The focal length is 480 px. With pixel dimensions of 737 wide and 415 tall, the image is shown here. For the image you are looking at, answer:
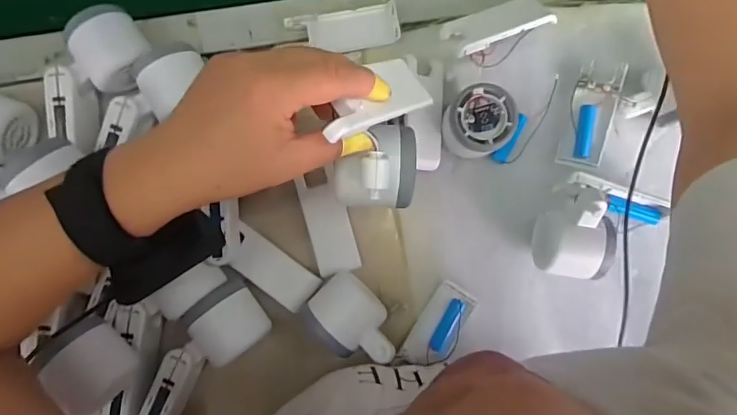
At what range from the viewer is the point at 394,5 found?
1.473 ft

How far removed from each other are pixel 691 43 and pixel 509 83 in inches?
6.87

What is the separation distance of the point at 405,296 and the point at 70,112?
330 millimetres

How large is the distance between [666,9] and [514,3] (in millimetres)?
165

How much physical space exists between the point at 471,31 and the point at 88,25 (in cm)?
33.3

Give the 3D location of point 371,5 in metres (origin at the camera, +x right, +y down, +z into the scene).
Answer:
(0.003, -0.192, 0.454)

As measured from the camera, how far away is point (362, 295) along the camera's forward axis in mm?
413

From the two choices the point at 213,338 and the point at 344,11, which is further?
the point at 344,11

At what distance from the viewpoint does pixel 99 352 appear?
352mm

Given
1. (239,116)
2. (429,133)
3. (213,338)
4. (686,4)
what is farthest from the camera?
(429,133)

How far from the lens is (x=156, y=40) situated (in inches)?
17.15

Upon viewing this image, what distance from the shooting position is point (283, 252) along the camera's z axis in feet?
1.416

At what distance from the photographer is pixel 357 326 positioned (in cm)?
39.6

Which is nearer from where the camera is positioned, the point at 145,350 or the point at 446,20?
the point at 145,350

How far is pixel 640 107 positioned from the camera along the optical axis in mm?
446

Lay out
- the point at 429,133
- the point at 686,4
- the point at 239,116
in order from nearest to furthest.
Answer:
the point at 239,116 → the point at 686,4 → the point at 429,133

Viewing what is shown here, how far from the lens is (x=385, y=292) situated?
0.445 metres

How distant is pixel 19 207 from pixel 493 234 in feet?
1.207

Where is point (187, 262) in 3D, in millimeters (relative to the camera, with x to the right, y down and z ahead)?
(-115, 35, 303)

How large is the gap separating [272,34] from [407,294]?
0.281 m

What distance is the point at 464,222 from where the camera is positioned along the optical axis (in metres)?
0.457

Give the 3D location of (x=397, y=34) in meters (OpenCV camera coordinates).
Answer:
(0.027, -0.160, 0.444)

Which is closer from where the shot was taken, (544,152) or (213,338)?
(213,338)
